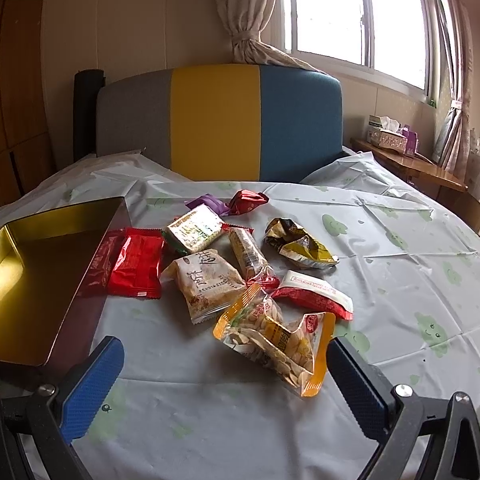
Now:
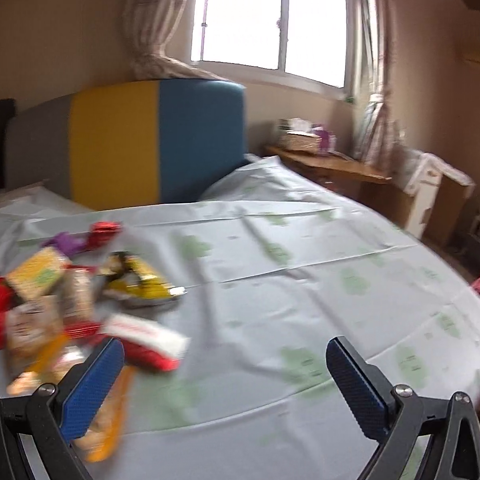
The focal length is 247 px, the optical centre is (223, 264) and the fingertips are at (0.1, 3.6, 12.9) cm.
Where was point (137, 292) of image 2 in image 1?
[312, 254]
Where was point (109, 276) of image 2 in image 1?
[273, 238]
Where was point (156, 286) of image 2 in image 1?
[325, 251]
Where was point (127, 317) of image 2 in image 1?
[303, 275]
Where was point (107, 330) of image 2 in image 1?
[292, 283]
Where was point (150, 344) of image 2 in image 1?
[333, 297]
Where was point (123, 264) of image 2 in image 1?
[285, 229]
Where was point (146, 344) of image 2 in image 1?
[331, 297]
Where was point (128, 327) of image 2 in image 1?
[312, 282]
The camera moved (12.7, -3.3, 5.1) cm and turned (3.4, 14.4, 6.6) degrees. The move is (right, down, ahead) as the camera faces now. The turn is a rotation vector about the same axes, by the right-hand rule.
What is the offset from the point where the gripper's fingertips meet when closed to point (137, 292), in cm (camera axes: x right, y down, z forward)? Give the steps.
Match in image 1: (312, 254)
Lens distortion: too large to triangulate
Depth ≈ 26.5 cm
Right of the camera ≈ -9.6 cm
Down from the camera ≈ 3.1 cm
From the fingertips = (right, down, depth) − fingertips = (-9.6, 3.1, 26.5) − (0.1, 3.6, 12.9) = (-9.7, -0.5, 13.6) cm
Would the fingertips close on that exact spot? no
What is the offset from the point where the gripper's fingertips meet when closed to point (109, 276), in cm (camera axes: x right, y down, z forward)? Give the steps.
Match in image 1: (273, 238)
Lens distortion: too large to triangulate
Depth ≈ 28.2 cm
Right of the camera ≈ -14.0 cm
Down from the camera ≈ 1.5 cm
From the fingertips = (right, down, depth) − fingertips = (-14.0, 1.5, 28.2) − (0.1, 3.6, 12.9) = (-14.1, -2.1, 15.3) cm
Would the fingertips close on that exact spot? no
